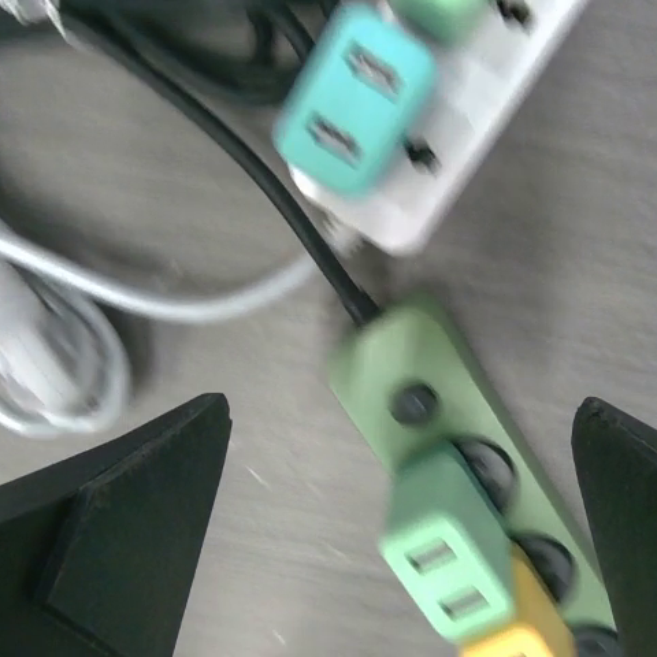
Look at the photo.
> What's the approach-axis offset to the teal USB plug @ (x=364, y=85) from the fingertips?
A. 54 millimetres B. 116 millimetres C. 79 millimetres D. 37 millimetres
A.
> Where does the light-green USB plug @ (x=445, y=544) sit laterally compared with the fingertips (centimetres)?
right: 1.4 centimetres
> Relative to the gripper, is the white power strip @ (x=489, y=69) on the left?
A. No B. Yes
A.
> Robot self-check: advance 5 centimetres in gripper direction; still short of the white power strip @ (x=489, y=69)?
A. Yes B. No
A.
